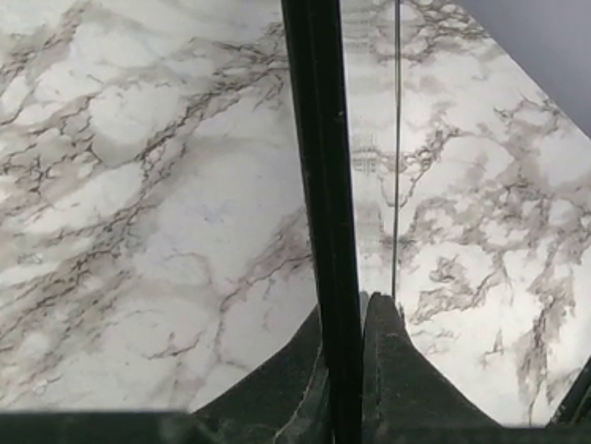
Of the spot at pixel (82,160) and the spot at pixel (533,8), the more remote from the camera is the spot at pixel (533,8).
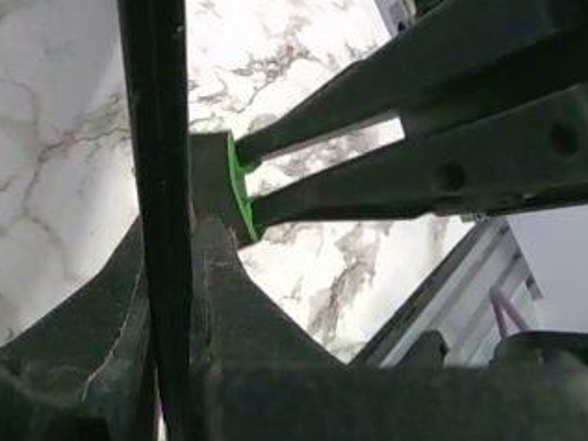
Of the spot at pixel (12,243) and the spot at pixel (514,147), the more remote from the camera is the spot at pixel (12,243).
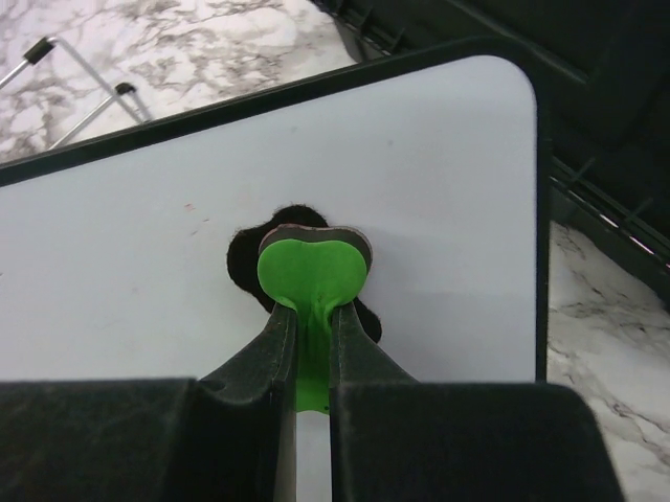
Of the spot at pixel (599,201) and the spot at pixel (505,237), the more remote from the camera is the spot at pixel (599,201).
